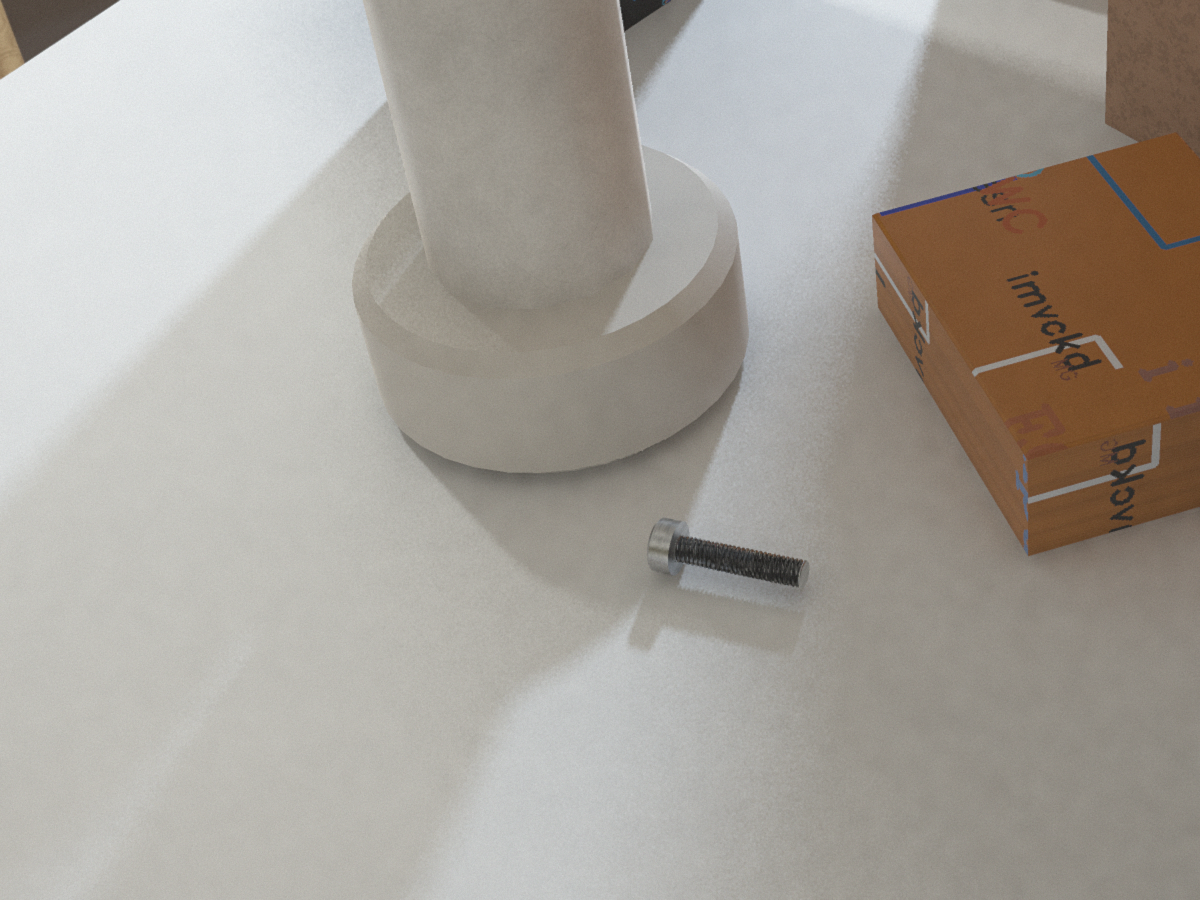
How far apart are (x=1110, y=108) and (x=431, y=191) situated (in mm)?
189

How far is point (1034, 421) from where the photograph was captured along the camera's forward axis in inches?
15.91

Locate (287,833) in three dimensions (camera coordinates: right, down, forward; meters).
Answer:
(-0.059, 0.073, 0.390)

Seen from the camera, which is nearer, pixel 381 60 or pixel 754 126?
pixel 381 60

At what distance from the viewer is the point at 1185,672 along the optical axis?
0.388 m

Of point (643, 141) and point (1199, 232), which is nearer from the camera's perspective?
point (1199, 232)

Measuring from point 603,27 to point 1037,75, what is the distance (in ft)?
0.576

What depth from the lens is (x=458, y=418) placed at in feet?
1.462

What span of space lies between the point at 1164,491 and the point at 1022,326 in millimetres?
45

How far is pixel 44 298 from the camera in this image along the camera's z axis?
0.534 metres

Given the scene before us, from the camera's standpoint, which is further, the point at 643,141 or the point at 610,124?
the point at 643,141

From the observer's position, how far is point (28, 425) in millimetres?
495

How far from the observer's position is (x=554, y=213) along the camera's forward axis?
42.8 cm

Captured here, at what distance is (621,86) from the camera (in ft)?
1.396

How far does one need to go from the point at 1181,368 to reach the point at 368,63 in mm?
280

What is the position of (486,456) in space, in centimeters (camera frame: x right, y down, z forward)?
(-2.5, 0.1, 45.1)

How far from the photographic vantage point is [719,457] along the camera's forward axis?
1.481 feet

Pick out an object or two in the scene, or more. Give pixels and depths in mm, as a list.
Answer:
- box (1061,334): 422 mm
